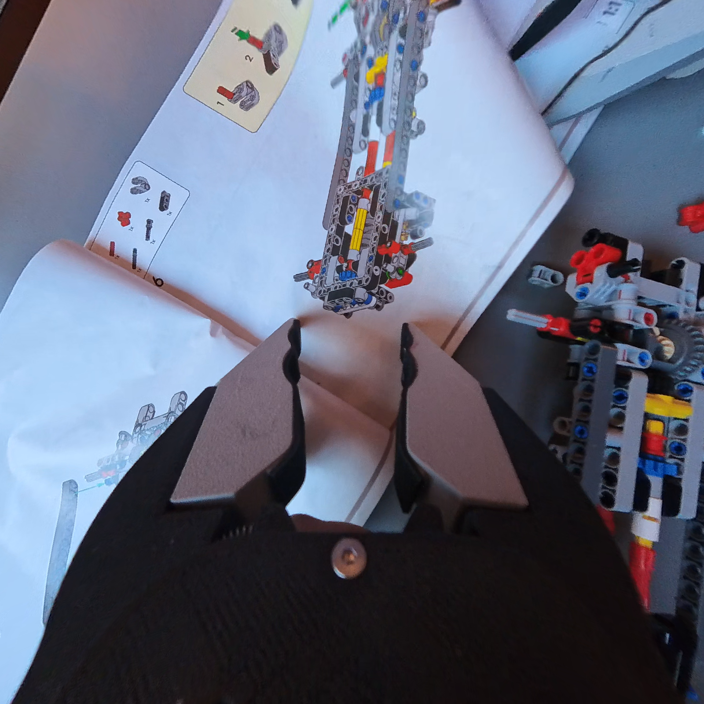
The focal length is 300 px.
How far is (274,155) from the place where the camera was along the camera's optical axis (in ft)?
0.50

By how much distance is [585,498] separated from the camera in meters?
0.06

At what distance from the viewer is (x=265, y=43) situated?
0.500 feet

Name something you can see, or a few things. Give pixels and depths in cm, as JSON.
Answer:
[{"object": "brick model", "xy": [628, 381], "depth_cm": 11.5}, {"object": "open white paper instruction booklet", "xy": [438, 160], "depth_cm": 15.5}]

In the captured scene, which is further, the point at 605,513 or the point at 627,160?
the point at 627,160

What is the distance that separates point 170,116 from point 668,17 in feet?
0.71

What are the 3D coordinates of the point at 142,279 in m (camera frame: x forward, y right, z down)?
(0.146, -0.103, -0.036)

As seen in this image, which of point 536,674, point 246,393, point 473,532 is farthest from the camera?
point 246,393

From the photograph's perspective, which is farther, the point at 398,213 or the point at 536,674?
the point at 398,213

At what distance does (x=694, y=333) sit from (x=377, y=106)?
0.587ft

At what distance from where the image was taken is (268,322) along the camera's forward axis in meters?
0.15

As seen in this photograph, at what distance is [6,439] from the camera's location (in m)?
0.14

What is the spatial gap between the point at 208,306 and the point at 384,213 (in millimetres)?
104

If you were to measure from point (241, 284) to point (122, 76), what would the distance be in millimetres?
126

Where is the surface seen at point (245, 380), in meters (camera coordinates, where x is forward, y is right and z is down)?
(0.095, -0.034, 0.009)

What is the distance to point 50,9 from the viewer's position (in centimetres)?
15.4

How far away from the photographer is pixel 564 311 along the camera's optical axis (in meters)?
0.16

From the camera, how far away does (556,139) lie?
159 millimetres
